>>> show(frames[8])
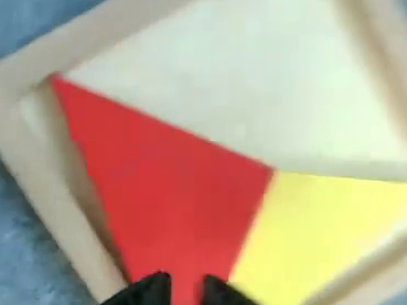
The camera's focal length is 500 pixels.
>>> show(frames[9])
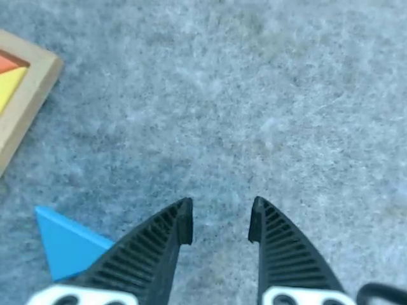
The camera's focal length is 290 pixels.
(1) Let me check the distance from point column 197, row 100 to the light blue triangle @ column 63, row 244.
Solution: Approximately 8.9 centimetres.
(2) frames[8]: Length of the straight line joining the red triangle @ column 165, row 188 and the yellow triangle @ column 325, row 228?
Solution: Approximately 5.1 centimetres.
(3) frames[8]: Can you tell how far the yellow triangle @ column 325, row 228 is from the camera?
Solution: Approximately 15.1 centimetres.
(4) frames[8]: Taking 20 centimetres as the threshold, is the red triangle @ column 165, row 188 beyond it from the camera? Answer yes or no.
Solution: No.
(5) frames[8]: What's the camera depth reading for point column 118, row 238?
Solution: Approximately 14.1 centimetres.
